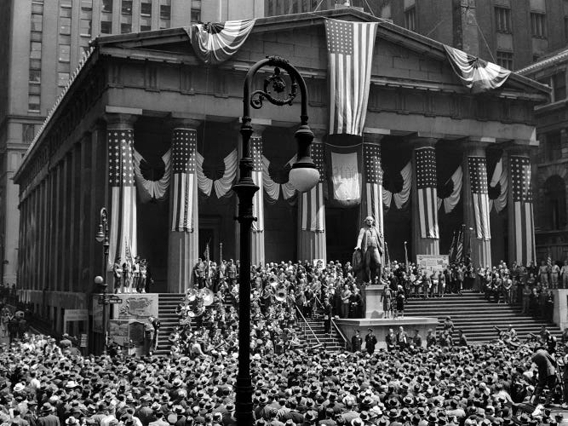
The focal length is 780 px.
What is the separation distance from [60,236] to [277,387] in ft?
148

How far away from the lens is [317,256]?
1817 inches

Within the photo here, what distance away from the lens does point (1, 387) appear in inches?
697

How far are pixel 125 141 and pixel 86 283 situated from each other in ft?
33.2

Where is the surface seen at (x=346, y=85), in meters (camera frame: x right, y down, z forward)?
(3.72, -7.62, 46.46)

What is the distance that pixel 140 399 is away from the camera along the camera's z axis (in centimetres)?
1583

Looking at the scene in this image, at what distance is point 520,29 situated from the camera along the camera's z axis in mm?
66717

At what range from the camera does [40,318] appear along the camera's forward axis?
6244 cm

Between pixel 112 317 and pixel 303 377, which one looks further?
pixel 112 317

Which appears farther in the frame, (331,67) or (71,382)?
(331,67)

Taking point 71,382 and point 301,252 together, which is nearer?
point 71,382

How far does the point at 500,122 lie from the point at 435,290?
14.1 meters

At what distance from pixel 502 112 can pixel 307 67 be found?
14.4 meters

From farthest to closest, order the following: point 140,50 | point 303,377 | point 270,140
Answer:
point 270,140 > point 140,50 > point 303,377

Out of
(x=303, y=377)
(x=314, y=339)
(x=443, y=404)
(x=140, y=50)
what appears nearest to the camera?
(x=443, y=404)

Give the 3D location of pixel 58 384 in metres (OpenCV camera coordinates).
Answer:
(-5.17, 3.93, 17.81)

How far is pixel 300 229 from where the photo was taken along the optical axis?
46.4 meters

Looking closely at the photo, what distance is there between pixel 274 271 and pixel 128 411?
26.1m

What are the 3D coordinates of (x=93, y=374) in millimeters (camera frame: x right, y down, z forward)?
(-4844, 4098, 19727)

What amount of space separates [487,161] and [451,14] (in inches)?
619

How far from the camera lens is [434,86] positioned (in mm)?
49672

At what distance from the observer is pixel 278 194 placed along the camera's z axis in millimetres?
46969

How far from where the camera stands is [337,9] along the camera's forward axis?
4756 centimetres
